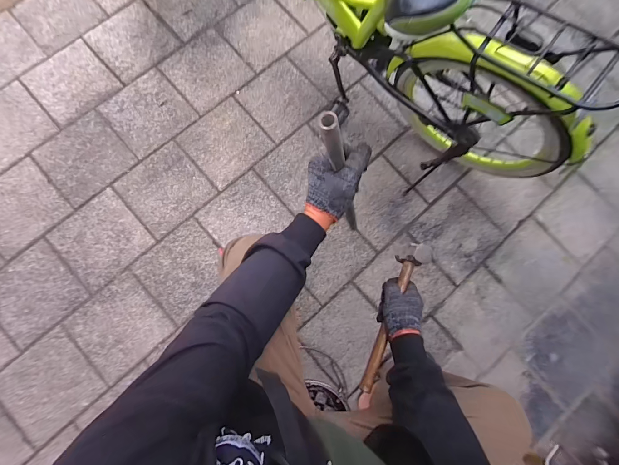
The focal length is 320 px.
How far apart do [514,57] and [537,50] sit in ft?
0.120

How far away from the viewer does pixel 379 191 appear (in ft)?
3.472

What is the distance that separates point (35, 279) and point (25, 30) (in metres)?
0.879

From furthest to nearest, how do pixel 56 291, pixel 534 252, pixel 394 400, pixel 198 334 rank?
1. pixel 534 252
2. pixel 56 291
3. pixel 394 400
4. pixel 198 334

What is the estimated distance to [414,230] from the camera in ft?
3.471

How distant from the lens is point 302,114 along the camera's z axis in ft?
3.609

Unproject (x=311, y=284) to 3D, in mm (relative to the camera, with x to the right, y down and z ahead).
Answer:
(8, 164, 1007)

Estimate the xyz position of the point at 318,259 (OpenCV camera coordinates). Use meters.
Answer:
(0.029, 0.087, 1.021)

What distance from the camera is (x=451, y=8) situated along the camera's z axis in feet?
1.755

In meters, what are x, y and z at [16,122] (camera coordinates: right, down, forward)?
(-0.965, -0.362, 1.040)

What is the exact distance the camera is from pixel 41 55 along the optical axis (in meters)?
1.097

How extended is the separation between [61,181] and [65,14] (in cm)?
62.0

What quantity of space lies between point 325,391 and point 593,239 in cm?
107.1

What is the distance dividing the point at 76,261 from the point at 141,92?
596mm

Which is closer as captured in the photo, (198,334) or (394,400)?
(198,334)

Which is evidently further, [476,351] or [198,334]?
[476,351]

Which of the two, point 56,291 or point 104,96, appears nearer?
point 56,291

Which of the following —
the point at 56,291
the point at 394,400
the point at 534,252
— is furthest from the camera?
the point at 534,252

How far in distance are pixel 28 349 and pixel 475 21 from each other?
71.49 inches

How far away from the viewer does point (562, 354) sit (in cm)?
102.8

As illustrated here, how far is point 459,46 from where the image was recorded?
0.619 metres

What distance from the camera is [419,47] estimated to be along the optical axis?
2.346 ft

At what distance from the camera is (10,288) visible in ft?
3.106
